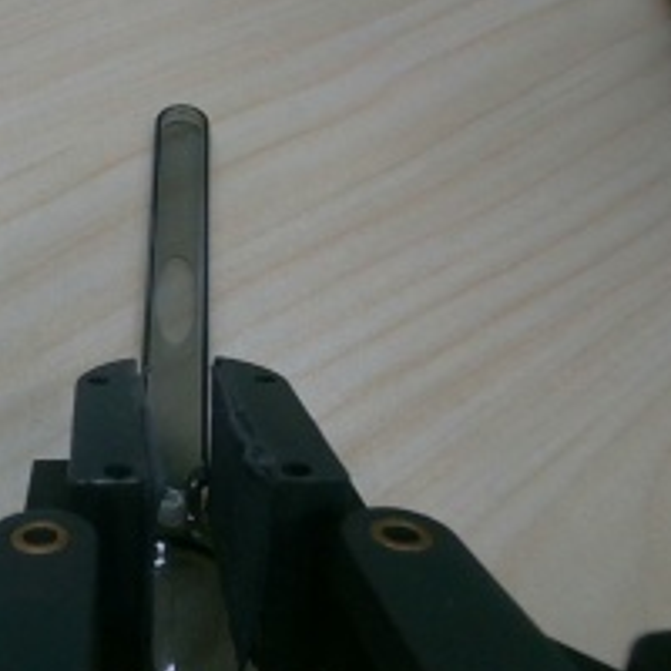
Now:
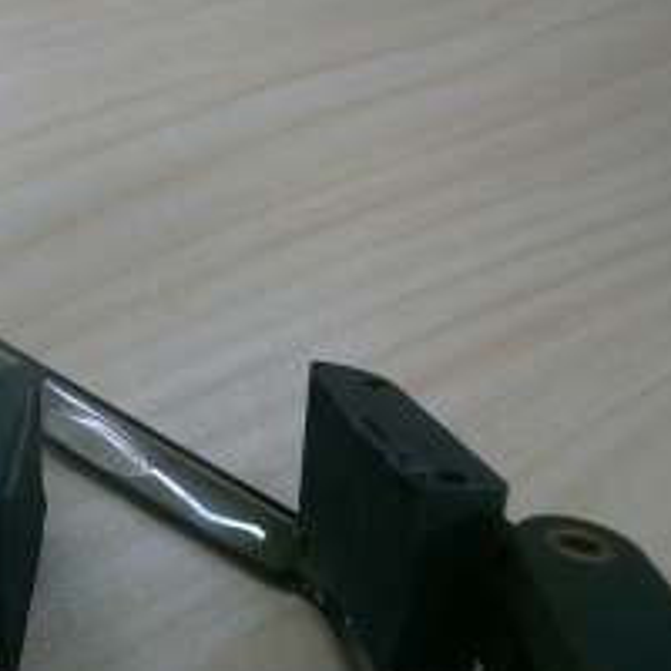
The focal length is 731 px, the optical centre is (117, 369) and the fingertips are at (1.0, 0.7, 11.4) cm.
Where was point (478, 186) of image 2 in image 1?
[362, 242]
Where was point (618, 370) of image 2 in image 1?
[526, 433]
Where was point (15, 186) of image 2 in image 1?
out of view
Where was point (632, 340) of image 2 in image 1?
[537, 397]
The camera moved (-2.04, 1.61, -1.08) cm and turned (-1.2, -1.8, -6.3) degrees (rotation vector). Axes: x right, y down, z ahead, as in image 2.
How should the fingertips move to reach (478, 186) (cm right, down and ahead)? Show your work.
In image 1: (362, 242)
Lens distortion: small
With the camera's turn undone = (362, 242) rotated by (1.2, 1.8, 6.3) degrees = (402, 254)
Disparity in x = 402 - 478 = -76 px
Pixels from centre = 402 - 117 = 285 px
Depth = (focal length * move right - pixels from centre * move ahead) / disparity = (731 * (-2.04) - 285 * (-1.08)) / (-76) = (-1491.24 - (-307.8)) / (-76) = -1183.44 / (-76) = 15.6 cm
Right of the camera = (x - centre x) * depth / focal length = (478 - 117) * 15.6 / 731 = 7.7 cm
Down from the camera = (y - centre y) * depth / focal length = (186 - 369) * 15.6 / 731 = -3.9 cm
From the fingertips = (right, down, depth) - fingertips = (7.7, -3.9, 15.6) - (1.0, 0.7, 11.4) = (6.7, -4.6, 4.2) cm
Would closing now pinch that exact spot? no
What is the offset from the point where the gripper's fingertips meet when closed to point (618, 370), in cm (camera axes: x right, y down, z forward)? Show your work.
In image 1: (526, 433)
Lens distortion: small
With the camera's turn undone = (526, 433) rotated by (1.2, 1.8, 6.3) degrees = (547, 465)
Disparity in y = 465 - 370 = 95 px
Pixels from centre = 465 - 369 = 96 px
Depth = (focal length * move down - pixels from centre * move ahead) / disparity = (731 * 1.61 - 96 * (-1.08)) / 95 = (1176.91 - (-103.68)) / 95 = 1280.59 / 95 = 13.5 cm
Right of the camera = (x - centre x) * depth / focal length = (618 - 117) * 13.5 / 731 = 9.3 cm
Down from the camera = (y - centre y) * depth / focal length = (370 - 369) * 13.5 / 731 = 0.0 cm
From the fingertips = (right, down, depth) - fingertips = (9.3, 0.0, 13.5) - (1.0, 0.7, 11.4) = (8.3, -0.7, 2.1) cm
Would closing now pinch that exact spot? no
